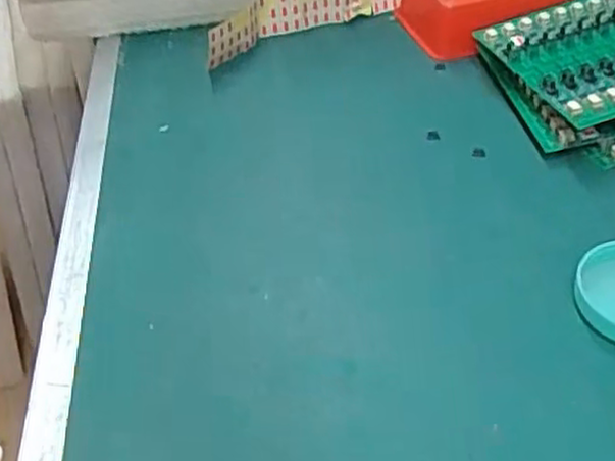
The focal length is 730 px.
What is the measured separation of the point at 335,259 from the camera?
0.407 metres

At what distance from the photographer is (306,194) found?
0.453 m

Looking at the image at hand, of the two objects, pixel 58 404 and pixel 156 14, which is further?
pixel 156 14

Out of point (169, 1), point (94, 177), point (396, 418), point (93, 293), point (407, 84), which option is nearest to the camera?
point (396, 418)

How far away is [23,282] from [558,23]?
90.2cm

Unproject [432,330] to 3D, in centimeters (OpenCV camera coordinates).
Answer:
(6.4, 5.1, 36.8)

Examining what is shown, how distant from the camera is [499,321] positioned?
371 mm

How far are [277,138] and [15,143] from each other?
62.3cm

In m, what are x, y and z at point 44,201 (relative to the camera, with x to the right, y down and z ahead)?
(-0.365, -0.040, 1.037)

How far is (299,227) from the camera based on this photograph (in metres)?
0.432

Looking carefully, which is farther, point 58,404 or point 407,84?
point 407,84

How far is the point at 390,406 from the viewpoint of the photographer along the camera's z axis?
337mm

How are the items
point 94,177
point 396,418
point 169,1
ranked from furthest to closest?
1. point 169,1
2. point 94,177
3. point 396,418

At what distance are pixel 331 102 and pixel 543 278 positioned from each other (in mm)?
207

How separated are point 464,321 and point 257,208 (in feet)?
0.485

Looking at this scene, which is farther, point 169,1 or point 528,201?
point 169,1

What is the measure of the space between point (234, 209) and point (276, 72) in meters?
0.157

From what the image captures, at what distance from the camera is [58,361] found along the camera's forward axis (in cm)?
36.8

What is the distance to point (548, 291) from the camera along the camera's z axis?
0.382 meters

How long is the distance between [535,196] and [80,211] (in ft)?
0.905

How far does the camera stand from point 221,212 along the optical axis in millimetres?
450

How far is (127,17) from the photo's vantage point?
606 mm

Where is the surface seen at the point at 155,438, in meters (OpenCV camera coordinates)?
(-0.067, 0.092, 0.329)
